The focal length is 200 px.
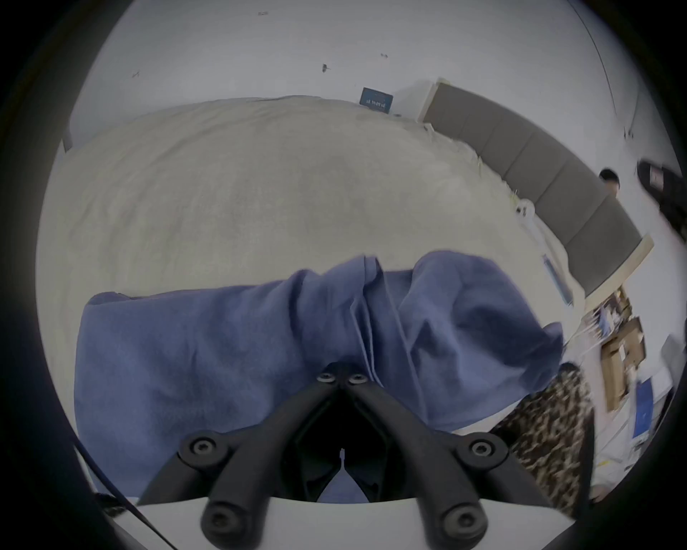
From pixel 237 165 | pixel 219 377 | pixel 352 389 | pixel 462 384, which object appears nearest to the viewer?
pixel 352 389

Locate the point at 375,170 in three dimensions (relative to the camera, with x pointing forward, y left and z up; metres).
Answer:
(0.300, -0.050, 0.172)

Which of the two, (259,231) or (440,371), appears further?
(259,231)

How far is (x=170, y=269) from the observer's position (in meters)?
0.128

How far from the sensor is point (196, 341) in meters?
0.107

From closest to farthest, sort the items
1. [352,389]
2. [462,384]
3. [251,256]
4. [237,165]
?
[352,389] → [462,384] → [251,256] → [237,165]

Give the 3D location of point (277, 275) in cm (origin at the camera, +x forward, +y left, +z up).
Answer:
(15.8, 5.3, 0.0)

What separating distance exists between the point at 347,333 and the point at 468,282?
0.128 m

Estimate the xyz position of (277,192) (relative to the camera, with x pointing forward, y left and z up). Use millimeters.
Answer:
(210, 76, 95)

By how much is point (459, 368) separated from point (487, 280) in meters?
0.092

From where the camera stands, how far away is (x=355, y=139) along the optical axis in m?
0.369

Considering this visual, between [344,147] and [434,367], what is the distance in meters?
0.366

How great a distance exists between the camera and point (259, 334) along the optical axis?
118mm

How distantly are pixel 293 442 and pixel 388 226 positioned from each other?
0.219m

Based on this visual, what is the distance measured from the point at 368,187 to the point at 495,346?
24.5 cm

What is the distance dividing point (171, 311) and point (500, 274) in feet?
0.951

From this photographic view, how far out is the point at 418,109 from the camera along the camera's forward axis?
2.862ft

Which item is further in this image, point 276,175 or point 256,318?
point 276,175

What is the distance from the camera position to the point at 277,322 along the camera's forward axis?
0.399ft

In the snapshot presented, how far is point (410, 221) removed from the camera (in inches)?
9.72

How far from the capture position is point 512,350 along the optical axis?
0.142 meters

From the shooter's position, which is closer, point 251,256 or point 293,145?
point 251,256

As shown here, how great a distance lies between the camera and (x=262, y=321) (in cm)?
12.1
